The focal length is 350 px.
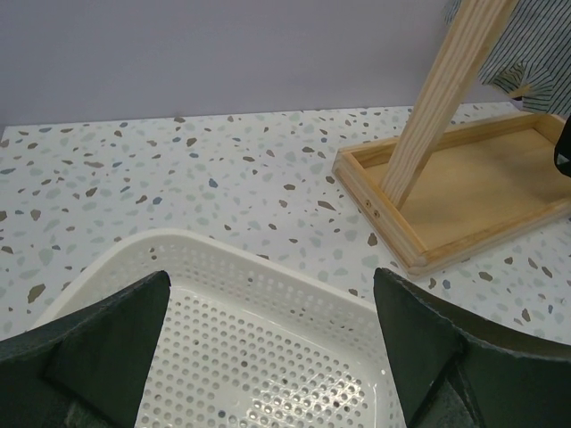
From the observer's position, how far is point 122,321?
105 millimetres

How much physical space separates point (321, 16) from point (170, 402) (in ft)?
1.988

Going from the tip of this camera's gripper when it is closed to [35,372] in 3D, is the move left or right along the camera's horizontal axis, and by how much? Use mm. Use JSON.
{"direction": "left", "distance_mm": 43}

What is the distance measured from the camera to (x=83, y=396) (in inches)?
3.33

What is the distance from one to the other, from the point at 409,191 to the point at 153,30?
17.95 inches

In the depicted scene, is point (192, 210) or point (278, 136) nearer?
point (192, 210)

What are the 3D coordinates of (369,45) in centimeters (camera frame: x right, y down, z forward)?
(15.0, -32.5, 65.7)

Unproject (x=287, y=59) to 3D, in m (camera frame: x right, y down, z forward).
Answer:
(-0.006, -0.287, 0.630)

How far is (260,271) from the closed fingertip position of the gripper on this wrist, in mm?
232

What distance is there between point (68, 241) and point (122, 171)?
140mm

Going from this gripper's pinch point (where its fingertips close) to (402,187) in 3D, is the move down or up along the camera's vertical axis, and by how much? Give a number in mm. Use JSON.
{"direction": "up", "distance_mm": 65}

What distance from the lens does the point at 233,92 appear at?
0.649 m

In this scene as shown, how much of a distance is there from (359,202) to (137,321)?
474 mm

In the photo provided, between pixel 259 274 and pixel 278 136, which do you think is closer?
pixel 259 274

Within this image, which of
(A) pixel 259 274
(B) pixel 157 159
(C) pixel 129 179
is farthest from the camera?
(B) pixel 157 159

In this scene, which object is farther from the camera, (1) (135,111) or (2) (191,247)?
(1) (135,111)

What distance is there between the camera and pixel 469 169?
26.42 inches

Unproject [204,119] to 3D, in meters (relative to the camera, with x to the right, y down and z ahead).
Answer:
(-0.163, -0.183, 0.656)

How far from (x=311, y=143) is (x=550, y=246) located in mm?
447

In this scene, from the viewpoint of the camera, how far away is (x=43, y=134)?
0.568m

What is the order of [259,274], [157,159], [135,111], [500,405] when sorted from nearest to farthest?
1. [500,405]
2. [259,274]
3. [157,159]
4. [135,111]

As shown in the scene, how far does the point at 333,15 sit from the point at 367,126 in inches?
8.75

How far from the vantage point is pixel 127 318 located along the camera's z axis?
0.107 m

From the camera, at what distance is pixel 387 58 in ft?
2.265

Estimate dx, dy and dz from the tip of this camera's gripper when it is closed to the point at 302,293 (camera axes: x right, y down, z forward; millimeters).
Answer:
(21, 59, 227)

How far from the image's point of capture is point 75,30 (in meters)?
0.500

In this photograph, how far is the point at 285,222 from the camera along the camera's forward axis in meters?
0.525
